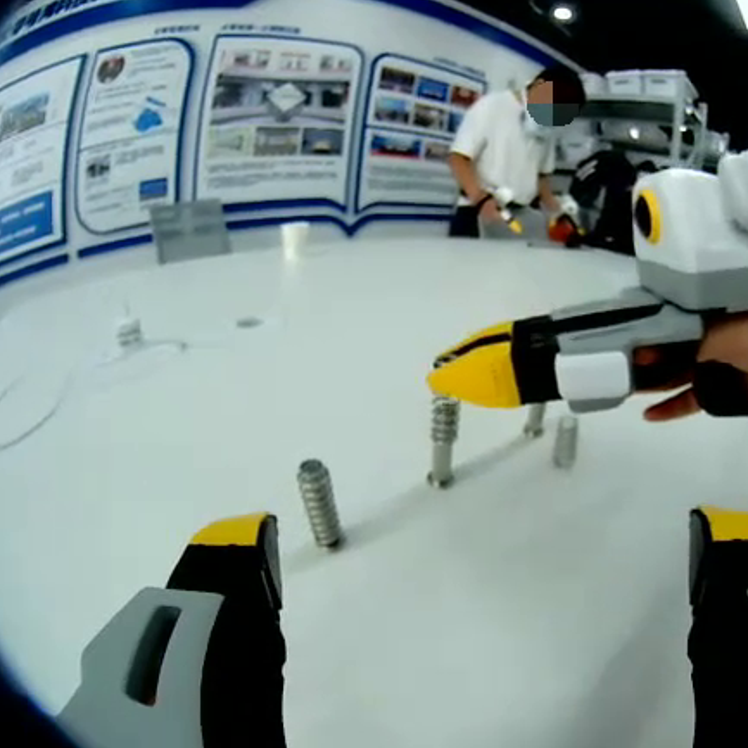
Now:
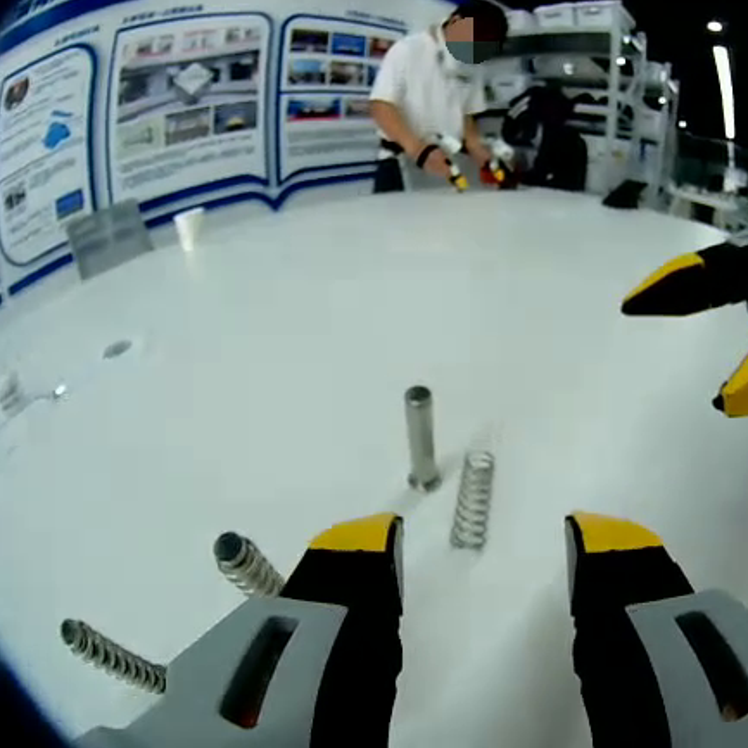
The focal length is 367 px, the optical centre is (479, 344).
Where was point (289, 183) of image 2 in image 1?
[365, 214]
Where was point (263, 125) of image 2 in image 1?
[347, 154]
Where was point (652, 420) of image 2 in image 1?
[676, 420]
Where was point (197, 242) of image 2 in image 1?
[300, 251]
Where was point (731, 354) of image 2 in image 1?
hidden
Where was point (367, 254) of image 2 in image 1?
[462, 289]
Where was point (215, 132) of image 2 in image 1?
[301, 152]
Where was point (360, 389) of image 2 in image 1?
hidden
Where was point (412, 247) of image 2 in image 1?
[498, 289]
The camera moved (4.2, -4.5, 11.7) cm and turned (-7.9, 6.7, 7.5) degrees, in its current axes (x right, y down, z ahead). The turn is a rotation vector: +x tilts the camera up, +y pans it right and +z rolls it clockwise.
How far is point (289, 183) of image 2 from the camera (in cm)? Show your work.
Match in image 1: (365, 214)
Lens distortion: too large to triangulate
Estimated depth ≈ 185.3 cm
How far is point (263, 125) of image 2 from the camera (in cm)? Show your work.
Match in image 1: (347, 154)
Lens distortion: too large to triangulate
Estimated depth ≈ 153.8 cm
